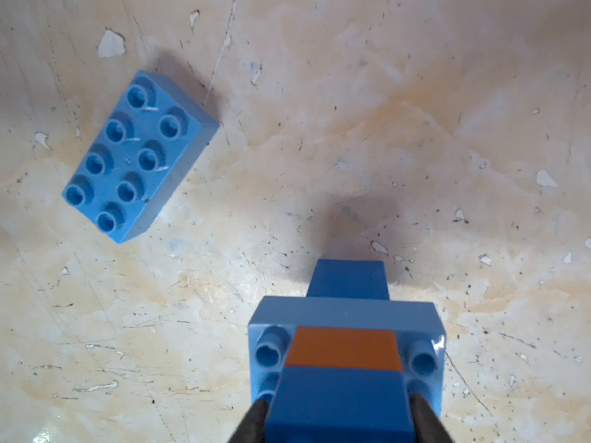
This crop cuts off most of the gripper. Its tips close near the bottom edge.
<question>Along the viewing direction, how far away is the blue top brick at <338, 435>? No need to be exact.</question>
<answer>Around 7 centimetres.</answer>
